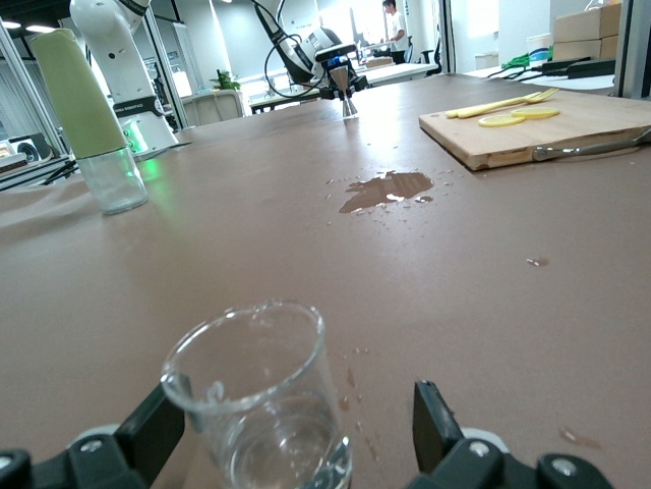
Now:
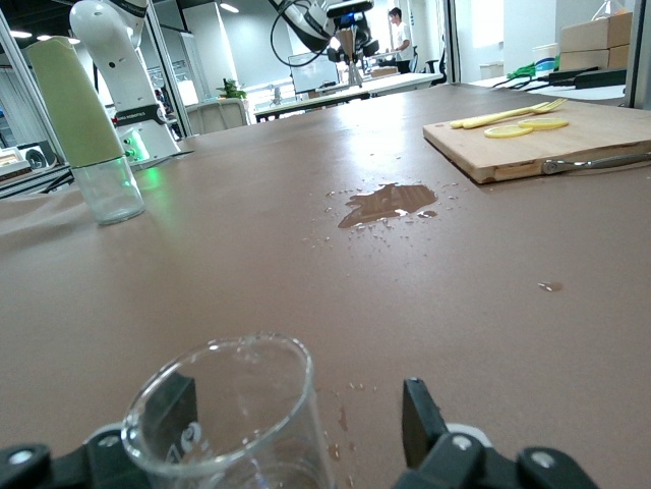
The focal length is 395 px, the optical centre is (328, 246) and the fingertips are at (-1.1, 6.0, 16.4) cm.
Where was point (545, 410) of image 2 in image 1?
[531, 364]
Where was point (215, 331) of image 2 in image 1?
[228, 305]
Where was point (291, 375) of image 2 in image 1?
[303, 336]
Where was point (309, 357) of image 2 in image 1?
[320, 318]
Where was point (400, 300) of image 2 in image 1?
[399, 276]
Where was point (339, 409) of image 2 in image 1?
[346, 369]
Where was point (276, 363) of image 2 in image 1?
[289, 326]
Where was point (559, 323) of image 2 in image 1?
[545, 293]
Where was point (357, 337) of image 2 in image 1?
[361, 309]
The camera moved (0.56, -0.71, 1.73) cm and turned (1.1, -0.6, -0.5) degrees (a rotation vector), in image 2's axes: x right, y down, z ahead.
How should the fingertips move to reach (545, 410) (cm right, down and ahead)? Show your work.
Match in image 1: (531, 364)
Lens distortion: small
Corrected for the turn = (531, 364) rotated by (-1.1, 0.6, 0.5) degrees = (536, 375)
Disparity in y = 375 − 410 = -35 px
Pixels from centre = 375 − 246 = 129 px
Depth = (focal length × move down − pixels from centre × move ahead) ÷ disparity = (395 × (-0.71) − 129 × 1.73) ÷ (-35) = (-280.45 − 223.17) ÷ (-35) = -503.62 ÷ (-35) = 14.4 cm
Right of the camera = (x − centre x) × depth ÷ focal length = (545 − 328) × 14.4 ÷ 395 = 7.9 cm
Down from the camera = (y − centre y) × depth ÷ focal length = (410 − 246) × 14.4 ÷ 395 = 6.0 cm
From the fingertips = (right, down, depth) − fingertips = (7.9, 6.0, 14.4) − (-1.1, 6.0, 16.4) = (9.0, 0.0, -2.0) cm
Would the fingertips close on that exact spot? no
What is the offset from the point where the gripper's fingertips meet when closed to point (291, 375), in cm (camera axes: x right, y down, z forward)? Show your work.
Match in image 1: (303, 336)
Lens distortion: small
Corrected for the turn = (303, 336) rotated by (-1.1, 0.6, 0.5) degrees = (306, 344)
Disparity in y = 344 − 375 = -31 px
Pixels from centre = 344 − 246 = 98 px
Depth = (focal length × move down − pixels from centre × move ahead) ÷ disparity = (395 × (-0.71) − 98 × 1.73) ÷ (-31) = (-280.45 − 169.54) ÷ (-31) = -449.99 ÷ (-31) = 14.5 cm
Right of the camera = (x − centre x) × depth ÷ focal length = (291 − 328) × 14.5 ÷ 395 = -1.4 cm
Down from the camera = (y − centre y) × depth ÷ focal length = (375 − 246) × 14.5 ÷ 395 = 4.7 cm
From the fingertips = (right, down, depth) − fingertips = (-1.4, 4.7, 14.5) − (-1.1, 6.0, 16.4) = (-0.3, -1.3, -1.9) cm
Would the fingertips close on that exact spot? maybe
